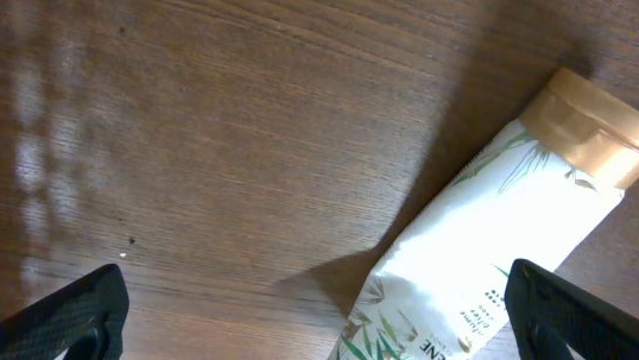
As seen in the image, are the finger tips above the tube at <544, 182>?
no
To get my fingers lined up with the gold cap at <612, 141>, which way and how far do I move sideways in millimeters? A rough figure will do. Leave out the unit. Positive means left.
-104
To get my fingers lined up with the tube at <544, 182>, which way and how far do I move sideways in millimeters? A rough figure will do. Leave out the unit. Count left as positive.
-87
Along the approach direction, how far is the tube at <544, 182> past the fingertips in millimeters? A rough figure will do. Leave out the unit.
56
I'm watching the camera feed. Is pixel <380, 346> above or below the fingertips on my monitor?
below
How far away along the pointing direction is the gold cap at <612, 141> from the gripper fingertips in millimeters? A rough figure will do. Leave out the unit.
51
